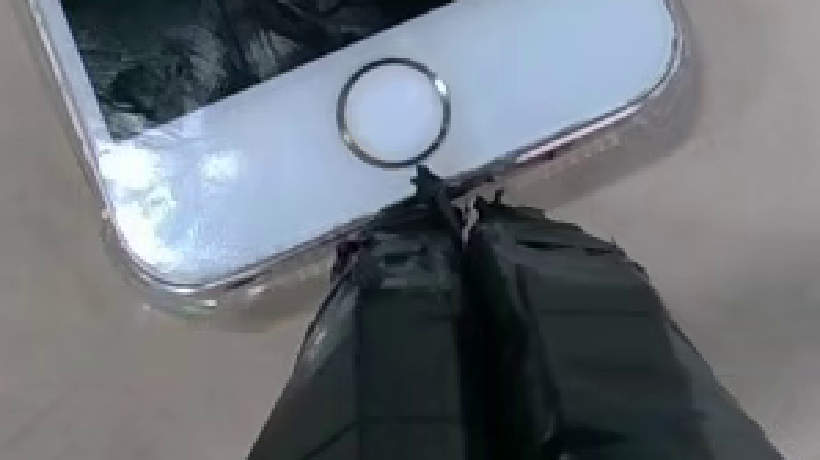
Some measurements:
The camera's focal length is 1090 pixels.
width across the round home button @ column 392, row 103: 0.4 in
measured depth of the round home button @ column 392, row 103: 4.1 in
